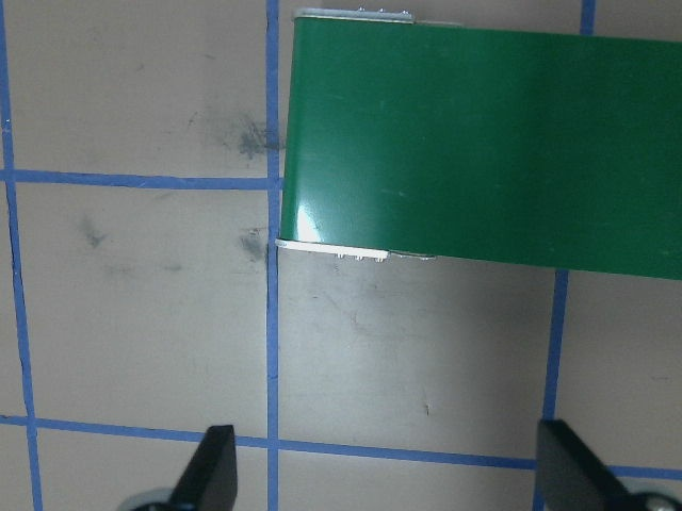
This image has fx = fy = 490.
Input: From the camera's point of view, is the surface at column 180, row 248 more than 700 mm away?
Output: No.
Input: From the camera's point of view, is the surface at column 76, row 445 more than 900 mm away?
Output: No.
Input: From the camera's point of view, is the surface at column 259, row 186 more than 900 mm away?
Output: No.
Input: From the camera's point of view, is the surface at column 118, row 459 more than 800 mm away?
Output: No.
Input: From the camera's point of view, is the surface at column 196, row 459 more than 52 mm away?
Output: Yes.
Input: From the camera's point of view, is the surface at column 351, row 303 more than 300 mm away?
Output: Yes.
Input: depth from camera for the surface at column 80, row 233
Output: Around 442 mm.
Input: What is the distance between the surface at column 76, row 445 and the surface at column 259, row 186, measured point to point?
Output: Approximately 312 mm.
